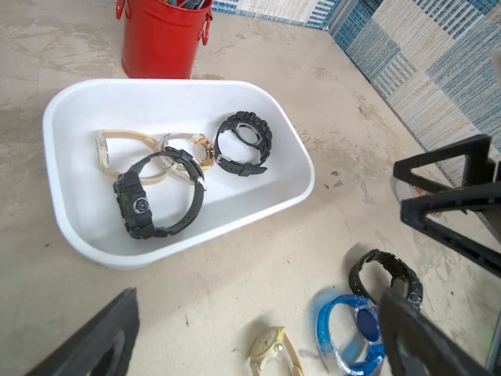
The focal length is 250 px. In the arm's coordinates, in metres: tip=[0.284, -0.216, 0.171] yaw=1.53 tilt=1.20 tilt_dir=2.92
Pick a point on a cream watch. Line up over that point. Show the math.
Cream watch: pixel (272, 340)
Going straight down, the gripper lands at: (181, 339)
Gap right in the picture: about 0.071 m
Gap up in the picture: about 0.000 m
Picture right, in the arm's axes = (cos(yaw), sin(yaw)) = (cos(1.53), sin(1.53)) = (0.041, 0.999)
Picture up, in the arm's axes = (-sin(yaw), cos(yaw)) = (-0.999, 0.041)
Move = gap right * picture right + gap up * picture up = 0.071 * (0.041, 0.999) + 0.000 * (-0.999, 0.041) = (0.003, 0.071) m
Goal = tip + move = (0.284, -0.216) + (0.003, 0.071) = (0.287, -0.145) m
Length of the move = sqrt(0.003^2 + 0.071^2) = 0.071 m
Lined up before the move (within 0.02 m)? 0.071 >= 0.02, so no
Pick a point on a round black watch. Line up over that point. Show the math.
Round black watch: pixel (402, 273)
Going straight down, the gripper lands at: (181, 339)
Gap right in the picture: about 0.250 m
Gap up in the picture: about 0.070 m
Picture right, in the arm's axes = (cos(yaw), sin(yaw)) = (cos(1.53), sin(1.53)) = (0.041, 0.999)
Picture up, in the arm's axes = (-sin(yaw), cos(yaw)) = (-0.999, 0.041)
Move = gap right * picture right + gap up * picture up = 0.250 * (0.041, 0.999) + 0.070 * (-0.999, 0.041) = (-0.060, 0.253) m
Goal = tip + move = (0.284, -0.216) + (-0.060, 0.253) = (0.224, 0.037) m
Length of the move = sqrt((-0.060)^2 + 0.253^2) = 0.260 m
Lined up before the move (within 0.02 m)? 0.260 >= 0.02, so no
